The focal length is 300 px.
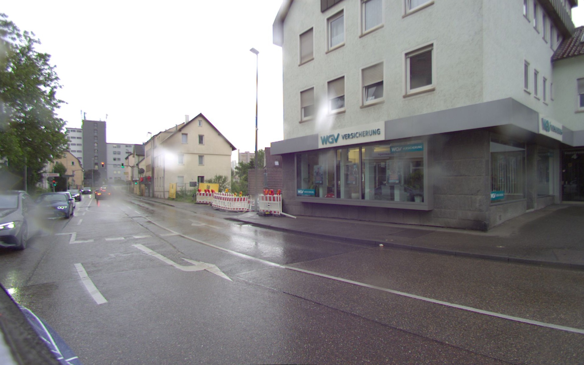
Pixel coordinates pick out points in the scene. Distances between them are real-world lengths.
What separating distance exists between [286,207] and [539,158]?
1120cm

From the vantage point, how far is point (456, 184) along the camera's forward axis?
9.33 meters

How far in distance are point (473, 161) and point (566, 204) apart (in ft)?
29.3

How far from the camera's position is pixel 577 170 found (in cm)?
1663

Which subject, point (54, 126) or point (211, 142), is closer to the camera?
point (54, 126)

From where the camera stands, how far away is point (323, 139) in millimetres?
12956

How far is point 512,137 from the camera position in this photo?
1023cm

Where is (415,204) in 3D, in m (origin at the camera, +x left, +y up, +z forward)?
(-4.21, -0.73, 10.00)

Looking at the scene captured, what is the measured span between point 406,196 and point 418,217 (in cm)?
101

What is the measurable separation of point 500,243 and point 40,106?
35.1m

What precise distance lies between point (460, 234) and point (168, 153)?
126 ft

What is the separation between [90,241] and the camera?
9217 millimetres

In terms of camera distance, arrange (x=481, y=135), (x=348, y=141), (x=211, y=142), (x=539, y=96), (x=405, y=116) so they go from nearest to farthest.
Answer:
(x=481, y=135) → (x=405, y=116) → (x=348, y=141) → (x=539, y=96) → (x=211, y=142)

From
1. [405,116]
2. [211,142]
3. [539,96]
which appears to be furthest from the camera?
[211,142]

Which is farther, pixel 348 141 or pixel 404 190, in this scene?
pixel 348 141

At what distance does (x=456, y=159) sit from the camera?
9.32 meters

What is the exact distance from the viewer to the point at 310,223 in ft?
41.9

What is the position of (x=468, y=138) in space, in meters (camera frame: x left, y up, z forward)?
(-5.40, 1.24, 9.06)

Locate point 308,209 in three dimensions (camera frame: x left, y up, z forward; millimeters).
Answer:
(-1026, -1290, 14603)

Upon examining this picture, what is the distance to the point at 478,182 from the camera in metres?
8.85

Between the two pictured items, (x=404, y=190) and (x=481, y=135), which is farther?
(x=404, y=190)

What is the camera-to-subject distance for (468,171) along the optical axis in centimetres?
905

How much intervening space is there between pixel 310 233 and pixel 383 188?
13.3 ft
